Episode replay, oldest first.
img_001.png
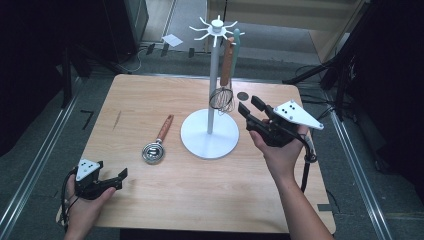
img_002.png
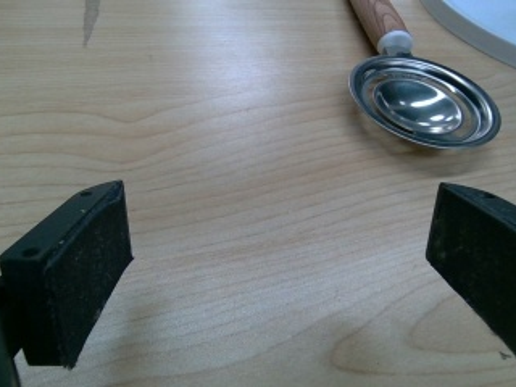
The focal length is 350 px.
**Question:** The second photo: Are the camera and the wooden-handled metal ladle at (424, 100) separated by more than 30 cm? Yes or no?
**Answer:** no

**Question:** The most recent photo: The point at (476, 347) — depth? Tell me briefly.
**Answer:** The point at (476, 347) is at a depth of 11.8 cm.

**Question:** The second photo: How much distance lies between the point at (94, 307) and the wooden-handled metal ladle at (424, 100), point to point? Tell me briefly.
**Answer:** distance from the point at (94, 307) to the wooden-handled metal ladle at (424, 100) is roughly 17.4 cm

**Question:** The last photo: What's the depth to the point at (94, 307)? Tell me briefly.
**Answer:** The distance from the camera to the point at (94, 307) is 7.6 cm.

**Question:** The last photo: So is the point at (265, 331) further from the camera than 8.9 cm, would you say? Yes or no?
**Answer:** yes

